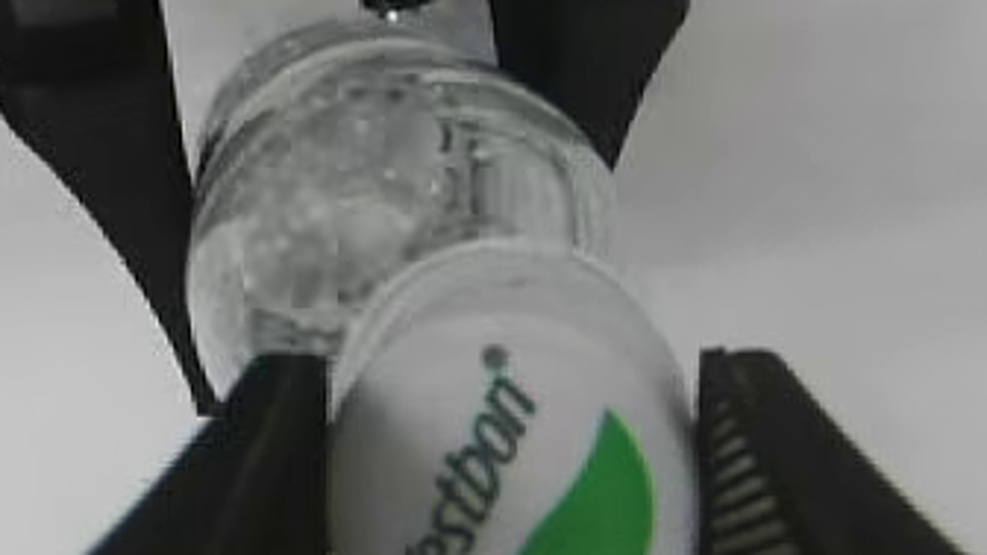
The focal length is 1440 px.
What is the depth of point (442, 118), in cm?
17.9
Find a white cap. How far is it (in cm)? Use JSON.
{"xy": [509, 436], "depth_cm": 10.8}
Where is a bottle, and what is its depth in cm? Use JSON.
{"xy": [398, 212], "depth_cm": 17.6}
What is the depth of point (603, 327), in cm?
11.1
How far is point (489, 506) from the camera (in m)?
0.11
